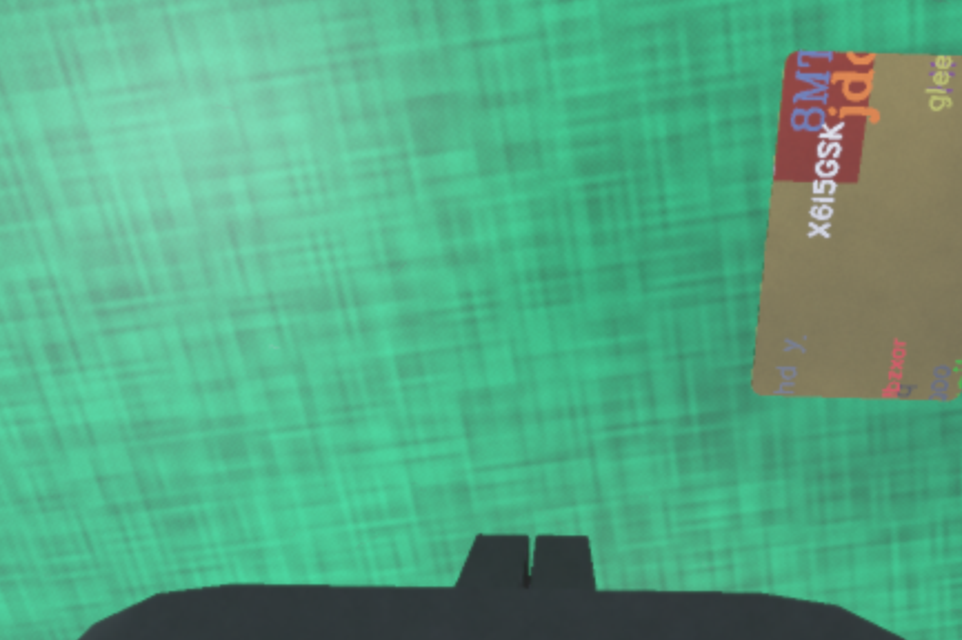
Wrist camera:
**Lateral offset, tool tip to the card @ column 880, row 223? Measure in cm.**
8.0 cm right, more or less.

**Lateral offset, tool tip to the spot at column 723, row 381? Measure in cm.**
4.4 cm right, more or less.

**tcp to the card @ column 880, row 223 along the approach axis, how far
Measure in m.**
Around 0.070 m forward.

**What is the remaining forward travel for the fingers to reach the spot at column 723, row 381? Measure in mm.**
74 mm.

